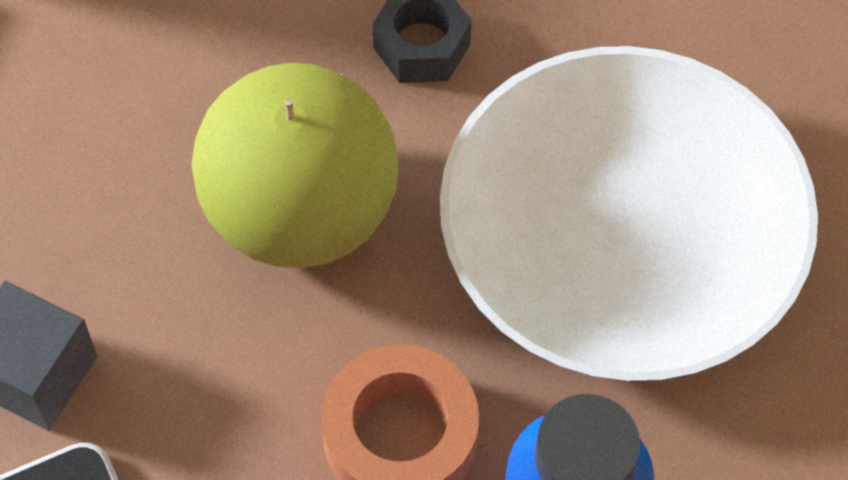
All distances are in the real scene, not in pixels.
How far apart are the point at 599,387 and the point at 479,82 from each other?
130mm

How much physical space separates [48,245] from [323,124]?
0.121 meters

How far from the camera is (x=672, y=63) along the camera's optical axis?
2.304ft

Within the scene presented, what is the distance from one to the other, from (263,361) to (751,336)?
0.168 metres

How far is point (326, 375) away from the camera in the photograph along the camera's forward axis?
26.59 inches

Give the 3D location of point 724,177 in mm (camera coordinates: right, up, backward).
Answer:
(109, 23, -703)

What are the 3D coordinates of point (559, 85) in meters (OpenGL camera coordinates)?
(0.049, 0.056, -0.706)

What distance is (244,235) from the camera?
65.5cm

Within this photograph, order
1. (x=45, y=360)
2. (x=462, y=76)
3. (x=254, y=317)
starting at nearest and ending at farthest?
1. (x=45, y=360)
2. (x=254, y=317)
3. (x=462, y=76)

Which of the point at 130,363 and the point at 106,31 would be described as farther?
the point at 106,31

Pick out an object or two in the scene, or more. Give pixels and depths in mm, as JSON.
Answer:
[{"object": "nut", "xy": [426, 57], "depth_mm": 715}]

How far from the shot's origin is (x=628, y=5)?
746mm

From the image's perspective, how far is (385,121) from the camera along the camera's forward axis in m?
0.667

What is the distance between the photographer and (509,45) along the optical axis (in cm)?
73.7

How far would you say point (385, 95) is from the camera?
72.7 centimetres

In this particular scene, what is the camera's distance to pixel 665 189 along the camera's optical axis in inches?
27.75

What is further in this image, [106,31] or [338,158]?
[106,31]

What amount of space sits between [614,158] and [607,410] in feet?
0.539
